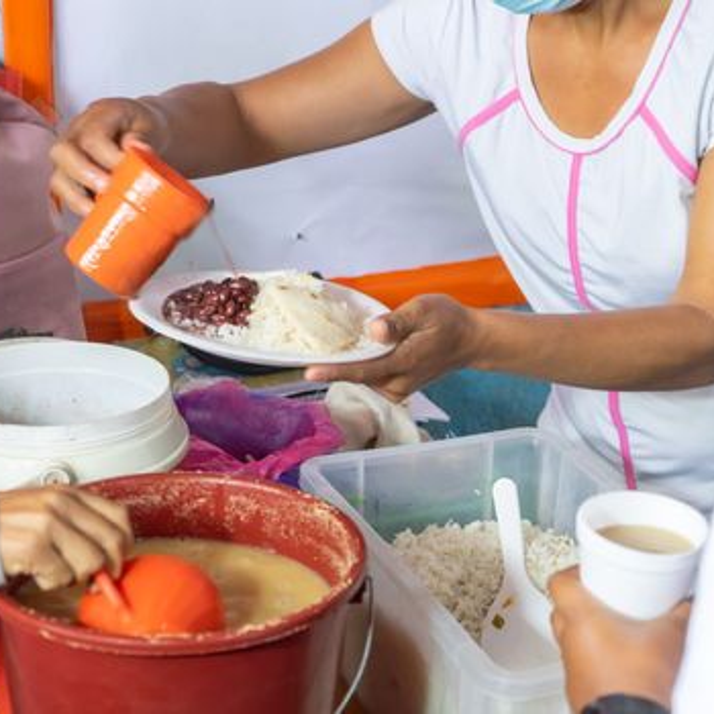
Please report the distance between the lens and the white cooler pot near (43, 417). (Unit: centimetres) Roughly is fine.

Approximately 162 centimetres.

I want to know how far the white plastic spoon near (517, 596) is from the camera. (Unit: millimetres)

Roughly 1600 millimetres from the viewpoint.

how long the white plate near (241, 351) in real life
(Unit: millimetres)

Roughly 235 millimetres.

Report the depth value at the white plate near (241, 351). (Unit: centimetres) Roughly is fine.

Roughly 164 centimetres.

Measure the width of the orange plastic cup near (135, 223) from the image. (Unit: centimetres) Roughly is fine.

Roughly 8 centimetres.

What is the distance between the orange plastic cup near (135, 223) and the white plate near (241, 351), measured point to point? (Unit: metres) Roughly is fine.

Somewhere around 0.14 metres.

